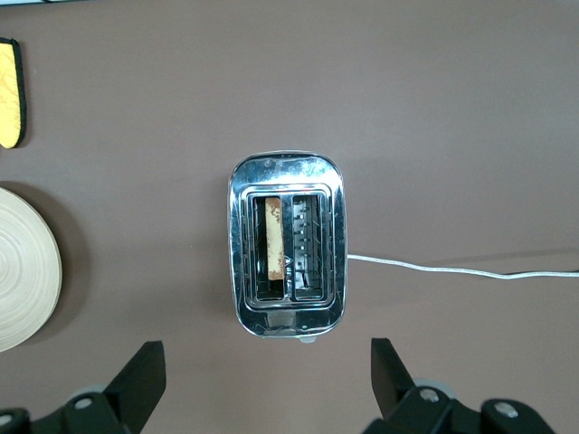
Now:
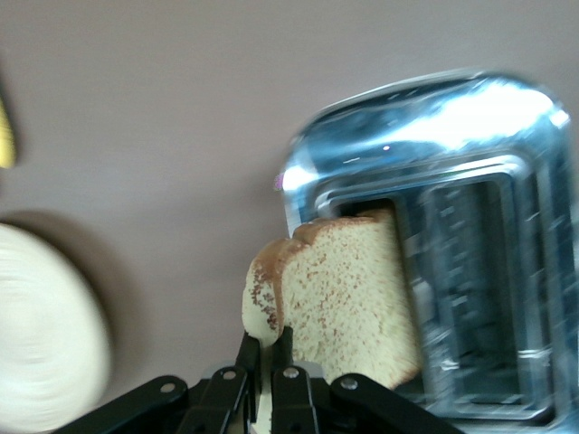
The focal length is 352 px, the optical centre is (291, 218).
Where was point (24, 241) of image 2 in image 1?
[15, 200]
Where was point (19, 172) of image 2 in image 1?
[20, 151]
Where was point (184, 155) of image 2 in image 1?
[150, 164]
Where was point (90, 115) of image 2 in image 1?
[90, 125]
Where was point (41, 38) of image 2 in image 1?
[68, 70]
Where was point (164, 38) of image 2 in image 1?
[154, 92]
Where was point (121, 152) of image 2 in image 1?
[106, 153]
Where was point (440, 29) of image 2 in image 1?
[312, 127]
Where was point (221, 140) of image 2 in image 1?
[177, 160]
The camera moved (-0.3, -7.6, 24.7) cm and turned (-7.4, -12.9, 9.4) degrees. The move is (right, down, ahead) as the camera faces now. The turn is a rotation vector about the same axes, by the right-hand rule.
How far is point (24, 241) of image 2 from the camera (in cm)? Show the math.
In image 1: (15, 200)
Lens distortion: small
With the camera's turn undone = (15, 200) rotated by (7.4, 12.9, -9.4) degrees = (121, 193)
Shift in x = 121 − 24 = 97 px
Pixels from centre = 121 − 291 = -170 px
Depth = (focal length × move right − pixels from centre × move ahead) / shift = (352 × (-0.3) − (-170) × 24.7) / 97 = (-105.6 − (-4199)) / 97 = 4093.4 / 97 = 42.2 cm
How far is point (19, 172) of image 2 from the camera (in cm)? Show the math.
In image 1: (20, 151)
Lens distortion: small
With the camera's turn undone = (20, 151) rotated by (7.4, 12.9, -9.4) degrees = (115, 150)
Shift in x = 115 − 19 = 96 px
Pixels from centre = 115 − 291 = -176 px
Depth = (focal length × move right − pixels from centre × move ahead) / shift = (352 × (-0.3) − (-176) × 24.7) / 96 = (-105.6 − (-4347.2)) / 96 = 4241.6 / 96 = 44.2 cm
